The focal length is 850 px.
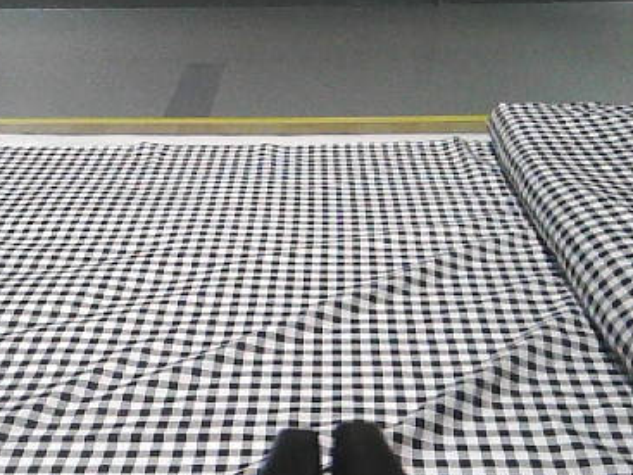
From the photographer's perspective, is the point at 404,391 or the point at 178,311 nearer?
the point at 404,391

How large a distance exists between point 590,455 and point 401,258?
39.8 centimetres

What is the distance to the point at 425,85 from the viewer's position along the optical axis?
3.448m

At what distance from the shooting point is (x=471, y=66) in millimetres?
3674

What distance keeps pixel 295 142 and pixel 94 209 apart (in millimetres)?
387

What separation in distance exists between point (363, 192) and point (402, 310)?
0.342m

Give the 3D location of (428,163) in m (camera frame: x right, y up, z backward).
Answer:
(0.181, 0.119, -1.374)

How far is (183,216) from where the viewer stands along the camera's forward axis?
122.0 centimetres

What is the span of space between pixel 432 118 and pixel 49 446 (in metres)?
2.465

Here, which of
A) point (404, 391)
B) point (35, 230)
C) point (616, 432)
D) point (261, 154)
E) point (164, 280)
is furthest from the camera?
point (261, 154)

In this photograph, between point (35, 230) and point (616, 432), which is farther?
point (35, 230)

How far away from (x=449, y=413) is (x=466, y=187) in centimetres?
54.5

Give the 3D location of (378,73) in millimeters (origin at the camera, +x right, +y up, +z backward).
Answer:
(262, 685, -3598)

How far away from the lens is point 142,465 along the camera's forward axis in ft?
2.475

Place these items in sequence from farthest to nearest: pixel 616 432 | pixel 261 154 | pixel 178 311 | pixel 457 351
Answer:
pixel 261 154 > pixel 178 311 > pixel 457 351 > pixel 616 432

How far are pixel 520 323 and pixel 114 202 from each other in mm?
630

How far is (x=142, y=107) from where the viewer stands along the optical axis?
326.8 centimetres

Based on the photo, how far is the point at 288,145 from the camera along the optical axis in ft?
4.797

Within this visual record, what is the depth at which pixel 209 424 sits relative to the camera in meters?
0.804

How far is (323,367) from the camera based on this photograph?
884mm

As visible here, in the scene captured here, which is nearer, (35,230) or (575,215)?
(575,215)

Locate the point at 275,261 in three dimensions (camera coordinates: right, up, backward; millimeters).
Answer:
(-53, -32, -1089)

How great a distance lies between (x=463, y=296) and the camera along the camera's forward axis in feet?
3.273
